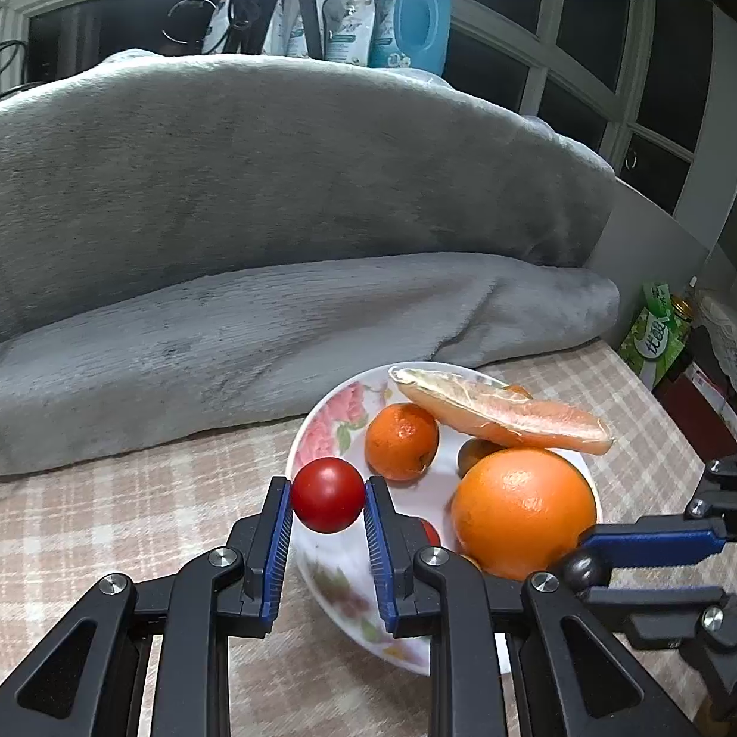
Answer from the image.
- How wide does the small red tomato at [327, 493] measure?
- Something like 2.4 cm.
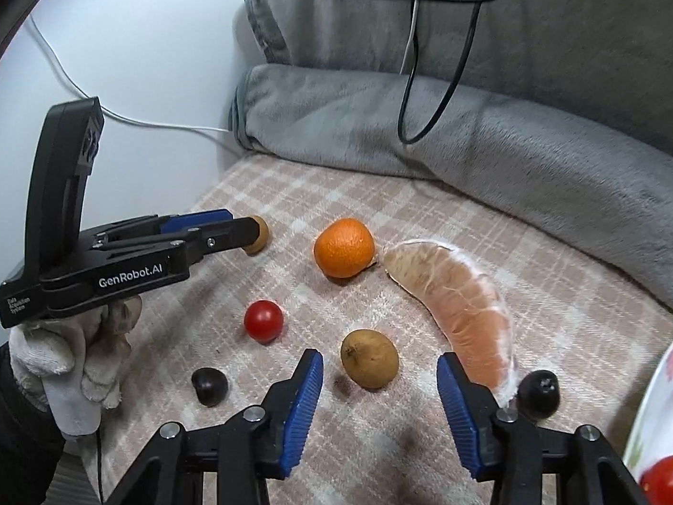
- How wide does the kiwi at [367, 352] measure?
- Something like 3.0 cm.
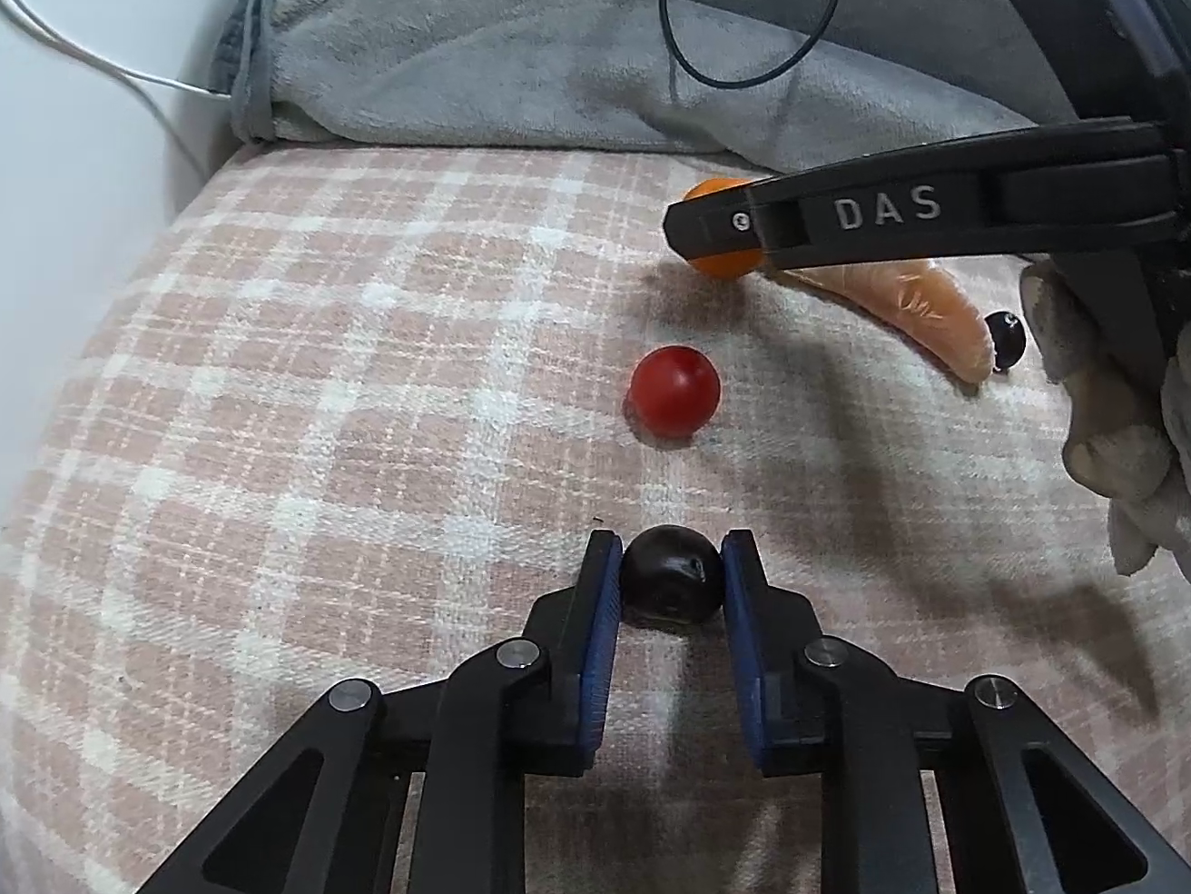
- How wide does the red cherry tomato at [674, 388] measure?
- Something like 2.5 cm.
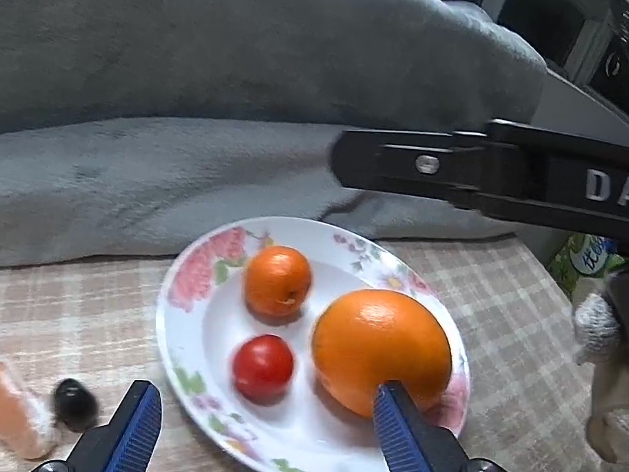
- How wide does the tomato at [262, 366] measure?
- Something like 3.0 cm.
